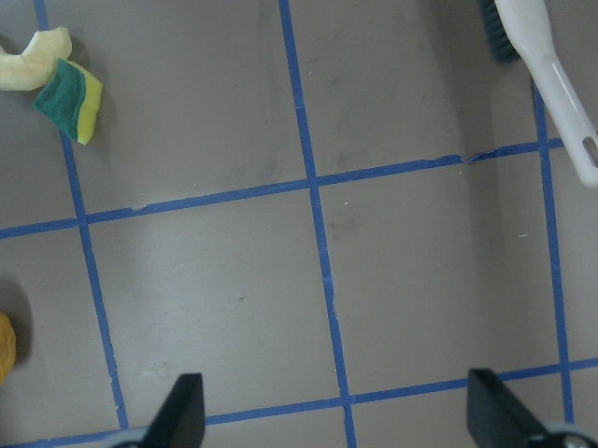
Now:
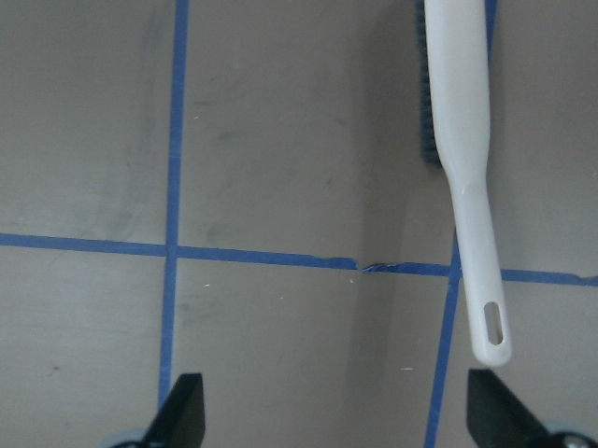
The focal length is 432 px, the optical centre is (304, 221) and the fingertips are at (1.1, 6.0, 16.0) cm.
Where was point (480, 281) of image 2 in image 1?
[573, 124]
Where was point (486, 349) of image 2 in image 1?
[591, 174]
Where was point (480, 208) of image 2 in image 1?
[557, 71]
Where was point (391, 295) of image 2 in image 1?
[495, 177]
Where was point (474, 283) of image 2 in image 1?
[568, 127]
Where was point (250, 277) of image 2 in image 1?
[379, 189]
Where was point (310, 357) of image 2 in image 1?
[441, 244]
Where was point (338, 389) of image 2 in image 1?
[471, 266]
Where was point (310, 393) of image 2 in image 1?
[448, 274]
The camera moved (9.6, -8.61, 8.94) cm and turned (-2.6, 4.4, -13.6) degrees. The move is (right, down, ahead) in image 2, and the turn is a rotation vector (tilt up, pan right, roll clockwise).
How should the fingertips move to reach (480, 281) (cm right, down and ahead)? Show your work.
Match in image 1: (573, 124)
Lens distortion: small
With the camera's turn undone = (573, 124) rotated by (2.6, -4.4, 13.6) degrees = (548, 168)
Shift in y = 168 - 281 = -113 px
Pixels from centre = 168 - 221 = -53 px
Depth = (focal length * move down - pixels from centre * move ahead) / shift = (432 * (-8.61) - (-53) * 8.94) / (-113) = (-3719.52 - (-473.82)) / (-113) = -3245.7 / (-113) = 28.7 cm
Right of the camera = (x - centre x) * depth / focal length = (480 - 304) * 28.7 / 432 = 11.7 cm
Down from the camera = (y - centre y) * depth / focal length = (281 - 221) * 28.7 / 432 = 4.0 cm
Offset = (right, down, depth) - fingertips = (11.7, 4.0, 28.7) - (1.1, 6.0, 16.0) = (10.6, -2.0, 12.7) cm
If I closed now, would that point be between the fingertips? no
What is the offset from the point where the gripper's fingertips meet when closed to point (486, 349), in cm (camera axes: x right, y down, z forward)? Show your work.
Match in image 1: (591, 174)
Lens distortion: small
With the camera's turn undone = (591, 174) rotated by (2.6, -4.4, 13.6) degrees = (551, 219)
Shift in y = 219 - 349 = -130 px
Pixels from centre = 219 - 221 = -2 px
Depth = (focal length * move down - pixels from centre * move ahead) / shift = (432 * (-8.61) - (-2) * 8.94) / (-130) = (-3719.52 - (-17.88)) / (-130) = -3701.64 / (-130) = 28.5 cm
Right of the camera = (x - centre x) * depth / focal length = (486 - 304) * 28.5 / 432 = 12.0 cm
Down from the camera = (y - centre y) * depth / focal length = (349 - 221) * 28.5 / 432 = 8.4 cm
Offset = (right, down, depth) - fingertips = (12.0, 8.4, 28.5) - (1.1, 6.0, 16.0) = (10.9, 2.4, 12.5) cm
If I closed now, would that point be between the fingertips? no
